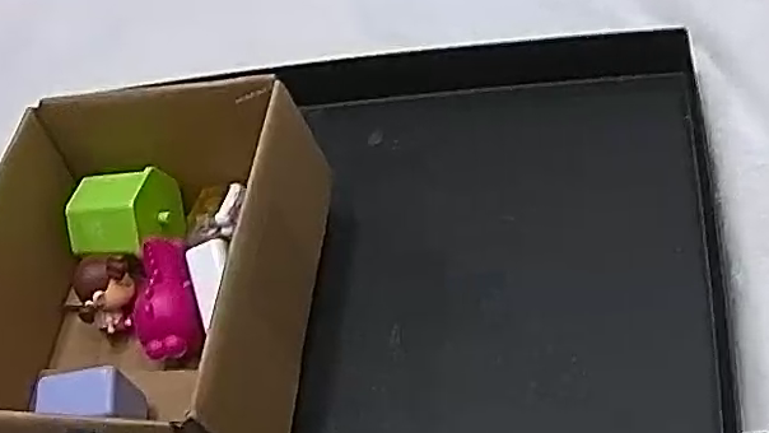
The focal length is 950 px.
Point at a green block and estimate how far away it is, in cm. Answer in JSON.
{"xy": [112, 206], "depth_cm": 49.2}
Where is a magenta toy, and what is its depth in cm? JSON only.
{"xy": [167, 308], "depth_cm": 46.5}
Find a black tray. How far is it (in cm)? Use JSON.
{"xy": [517, 315], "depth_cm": 46.9}
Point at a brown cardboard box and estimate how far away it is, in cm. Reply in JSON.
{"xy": [250, 340], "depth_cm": 40.2}
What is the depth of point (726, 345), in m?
0.410
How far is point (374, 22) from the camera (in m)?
0.648
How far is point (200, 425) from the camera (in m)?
0.354
